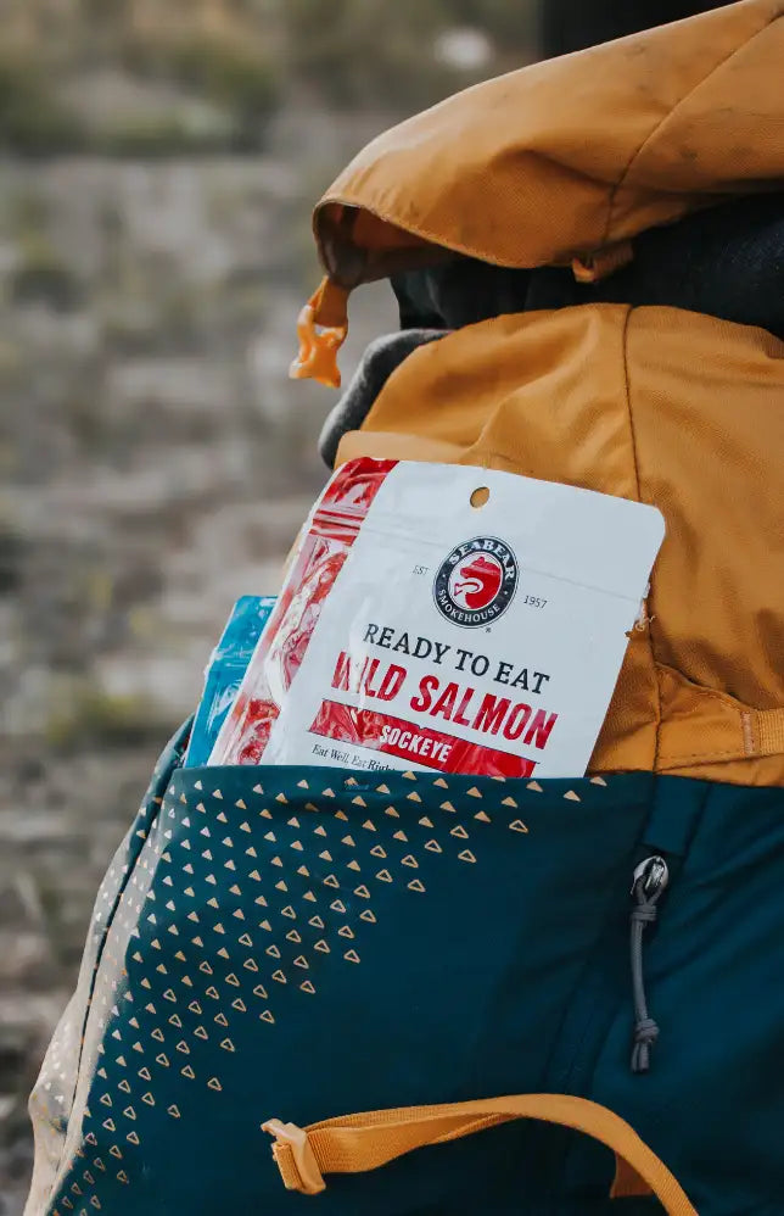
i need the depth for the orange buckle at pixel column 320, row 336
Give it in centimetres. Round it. Approximately 87 cm.
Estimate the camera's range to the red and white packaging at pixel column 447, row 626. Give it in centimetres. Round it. Somewhere near 70 cm.
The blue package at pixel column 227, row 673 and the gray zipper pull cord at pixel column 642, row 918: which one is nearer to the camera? Should be the gray zipper pull cord.
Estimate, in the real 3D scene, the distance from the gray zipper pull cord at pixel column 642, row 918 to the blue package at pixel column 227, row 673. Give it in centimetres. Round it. Around 22 cm, point to point.
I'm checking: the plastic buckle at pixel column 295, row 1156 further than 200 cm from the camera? No
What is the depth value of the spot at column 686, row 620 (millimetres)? Maybe 686 mm.
